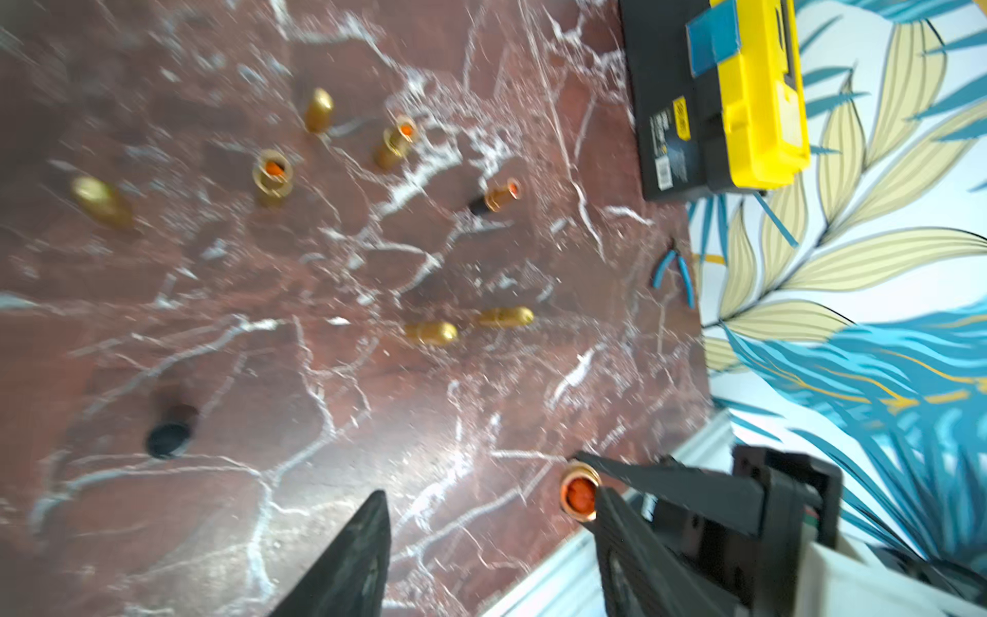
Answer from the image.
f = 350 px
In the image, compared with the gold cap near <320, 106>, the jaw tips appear lower.
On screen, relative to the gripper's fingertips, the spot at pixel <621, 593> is lower.
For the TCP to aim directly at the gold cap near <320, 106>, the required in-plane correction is 12.7 cm to the left and 9.7 cm up.
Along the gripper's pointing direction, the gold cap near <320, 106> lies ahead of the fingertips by 22.9 cm.
